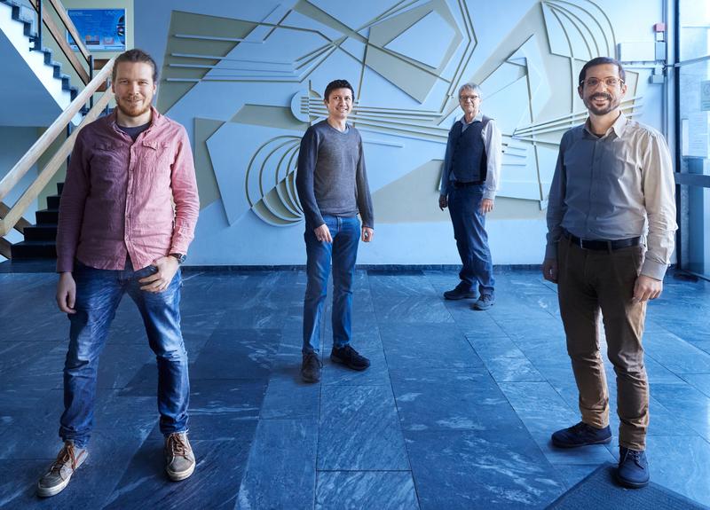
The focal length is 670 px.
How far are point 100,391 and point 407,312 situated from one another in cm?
238

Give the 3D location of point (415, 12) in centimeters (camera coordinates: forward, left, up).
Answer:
(650, -59, 234)

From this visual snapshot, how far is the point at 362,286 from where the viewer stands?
604 centimetres

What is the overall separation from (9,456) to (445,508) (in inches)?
68.6

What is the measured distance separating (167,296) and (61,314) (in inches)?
115

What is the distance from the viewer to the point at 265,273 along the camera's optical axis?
6641 mm

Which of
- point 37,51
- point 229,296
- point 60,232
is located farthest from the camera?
point 37,51

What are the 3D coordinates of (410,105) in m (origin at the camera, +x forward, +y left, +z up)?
(6.62, -0.55, 1.48)

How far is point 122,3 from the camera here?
35.1ft

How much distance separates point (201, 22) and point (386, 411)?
4.74 m

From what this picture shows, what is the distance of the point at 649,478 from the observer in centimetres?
250

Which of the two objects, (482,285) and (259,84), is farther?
(259,84)

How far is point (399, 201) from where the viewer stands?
22.1 feet

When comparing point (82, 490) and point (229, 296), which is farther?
point (229, 296)

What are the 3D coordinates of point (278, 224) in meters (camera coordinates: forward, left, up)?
(6.70, 0.77, 0.30)

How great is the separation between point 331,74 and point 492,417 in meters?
4.31

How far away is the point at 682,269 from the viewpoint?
6.60 m

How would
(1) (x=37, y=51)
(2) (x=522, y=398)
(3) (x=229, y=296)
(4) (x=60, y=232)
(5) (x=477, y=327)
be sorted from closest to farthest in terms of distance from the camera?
(4) (x=60, y=232) < (2) (x=522, y=398) < (5) (x=477, y=327) < (3) (x=229, y=296) < (1) (x=37, y=51)

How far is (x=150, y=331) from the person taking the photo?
250cm

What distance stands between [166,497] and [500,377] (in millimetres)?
1919

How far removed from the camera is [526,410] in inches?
125

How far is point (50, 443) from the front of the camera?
281cm

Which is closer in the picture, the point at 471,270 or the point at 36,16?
the point at 471,270
